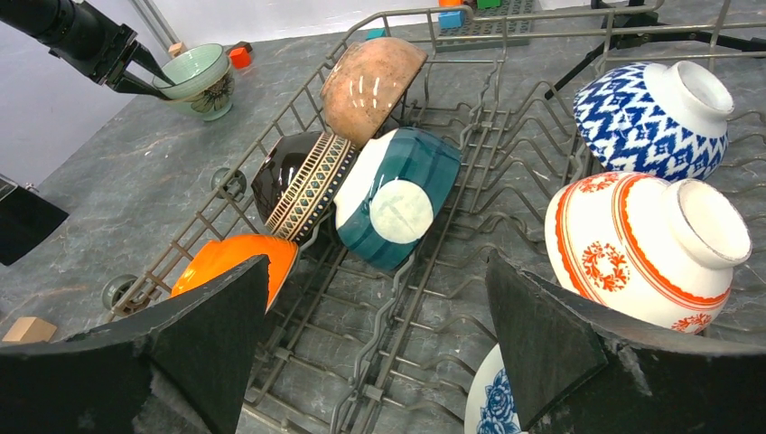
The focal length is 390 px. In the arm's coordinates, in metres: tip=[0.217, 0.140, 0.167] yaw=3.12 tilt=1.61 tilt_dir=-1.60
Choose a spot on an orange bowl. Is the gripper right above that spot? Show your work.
Orange bowl: pixel (221, 255)
Spot straight below the gripper: (438, 385)
Gap right in the picture ≈ -0.133 m
Gap up in the picture ≈ 0.074 m
Picture right, in the arm's axes = (cos(yaw), sin(yaw)) = (cos(3.12), sin(3.12)) = (-1.000, 0.022)
Picture up, in the arm's axes = (-sin(yaw), cos(yaw)) = (-0.022, -1.000)
Move = gap right · picture right + gap up · picture up = -0.133 · (-1.000, 0.022) + 0.074 · (-0.022, -1.000) = (0.131, -0.077) m
Goal = tip + move = (0.217, 0.140) + (0.131, -0.077) = (0.348, 0.063) m
Length of the move = √(0.131² + (-0.077)²) = 0.152 m
Lined up (within 0.02 m)? 0.152 ≥ 0.02, so no
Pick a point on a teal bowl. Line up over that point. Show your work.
Teal bowl: pixel (395, 190)
Spot straight below the gripper: (438, 385)
Gap right in the picture ≈ -0.004 m
Gap up in the picture ≈ 0.094 m
Picture right, in the arm's axes = (cos(yaw), sin(yaw)) = (cos(3.12), sin(3.12)) = (-1.000, 0.022)
Picture up, in the arm's axes = (-sin(yaw), cos(yaw)) = (-0.022, -1.000)
Move = gap right · picture right + gap up · picture up = -0.004 · (-1.000, 0.022) + 0.094 · (-0.022, -1.000) = (0.002, -0.094) m
Goal = tip + move = (0.217, 0.140) + (0.002, -0.094) = (0.219, 0.046) m
Length of the move = √(0.002² + (-0.094)²) = 0.094 m
Lined up already (within 0.02 m)? 0.094 ≥ 0.02, so no
